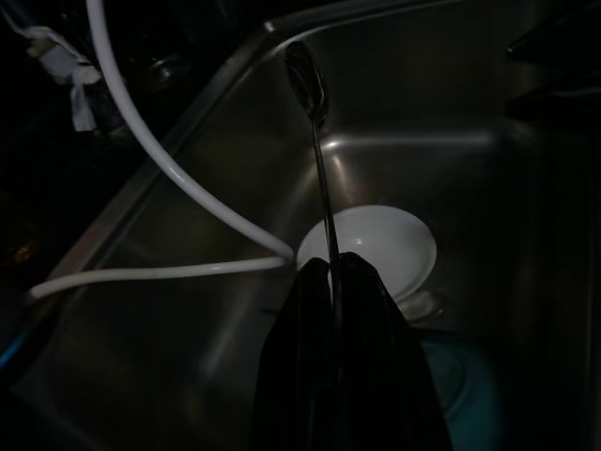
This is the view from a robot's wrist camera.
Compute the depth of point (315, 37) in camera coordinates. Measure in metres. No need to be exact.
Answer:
Around 0.47 metres.
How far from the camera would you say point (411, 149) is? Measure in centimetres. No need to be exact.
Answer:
Around 52 centimetres.
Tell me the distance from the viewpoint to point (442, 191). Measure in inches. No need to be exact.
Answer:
Around 18 inches.
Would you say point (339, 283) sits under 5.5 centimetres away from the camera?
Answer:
No.
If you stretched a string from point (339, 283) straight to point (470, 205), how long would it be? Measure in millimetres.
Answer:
Around 390 millimetres.
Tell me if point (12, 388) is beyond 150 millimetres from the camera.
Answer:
Yes.
